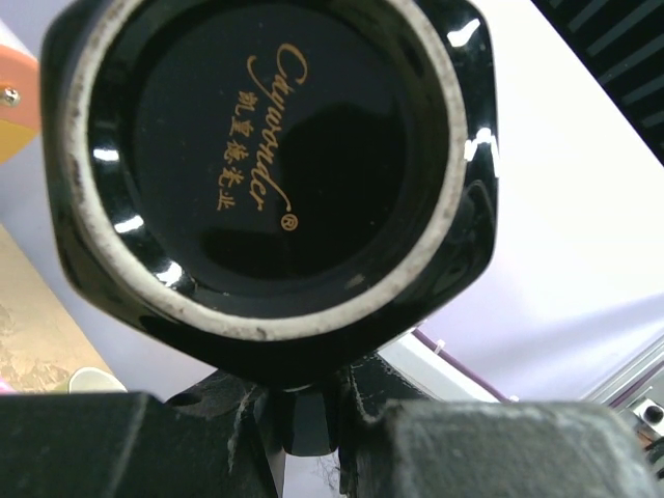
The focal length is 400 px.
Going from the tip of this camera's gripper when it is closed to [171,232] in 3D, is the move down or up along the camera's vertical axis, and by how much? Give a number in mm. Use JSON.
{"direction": "up", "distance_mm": 29}

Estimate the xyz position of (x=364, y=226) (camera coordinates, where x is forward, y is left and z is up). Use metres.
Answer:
(0.078, -0.005, 0.005)

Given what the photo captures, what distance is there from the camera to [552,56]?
0.66 m

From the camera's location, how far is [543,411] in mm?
33

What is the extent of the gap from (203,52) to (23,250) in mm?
765

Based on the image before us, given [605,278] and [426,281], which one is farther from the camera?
[605,278]

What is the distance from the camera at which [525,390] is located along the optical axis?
0.68 m

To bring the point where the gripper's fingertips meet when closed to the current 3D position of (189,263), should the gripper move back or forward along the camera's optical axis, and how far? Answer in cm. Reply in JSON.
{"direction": "back", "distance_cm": 7.3}

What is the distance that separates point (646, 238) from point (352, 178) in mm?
788

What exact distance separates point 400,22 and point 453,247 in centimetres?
4.0

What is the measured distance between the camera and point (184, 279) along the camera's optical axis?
0.236 feet

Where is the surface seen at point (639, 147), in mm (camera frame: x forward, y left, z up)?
(662, -502, 174)

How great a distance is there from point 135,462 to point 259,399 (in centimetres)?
4.4

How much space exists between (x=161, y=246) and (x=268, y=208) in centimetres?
2.1

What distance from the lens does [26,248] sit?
0.66m

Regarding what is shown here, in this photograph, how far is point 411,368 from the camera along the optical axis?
0.35m

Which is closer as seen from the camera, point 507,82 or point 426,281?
point 426,281

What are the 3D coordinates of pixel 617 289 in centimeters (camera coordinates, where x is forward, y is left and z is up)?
(67.4, -47.4, -6.3)

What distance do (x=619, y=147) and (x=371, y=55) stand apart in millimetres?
761

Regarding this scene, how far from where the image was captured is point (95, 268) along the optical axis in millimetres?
67

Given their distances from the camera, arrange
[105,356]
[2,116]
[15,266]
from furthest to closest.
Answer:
[105,356] → [15,266] → [2,116]

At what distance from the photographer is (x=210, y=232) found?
0.251 feet

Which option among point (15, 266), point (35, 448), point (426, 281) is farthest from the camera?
point (15, 266)

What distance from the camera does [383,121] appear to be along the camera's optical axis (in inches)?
3.00

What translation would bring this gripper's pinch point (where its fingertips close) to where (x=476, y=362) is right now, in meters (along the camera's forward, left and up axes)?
(0.530, -0.243, -0.161)

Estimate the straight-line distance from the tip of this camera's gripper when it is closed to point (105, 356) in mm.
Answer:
646

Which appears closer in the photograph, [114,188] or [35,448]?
[35,448]
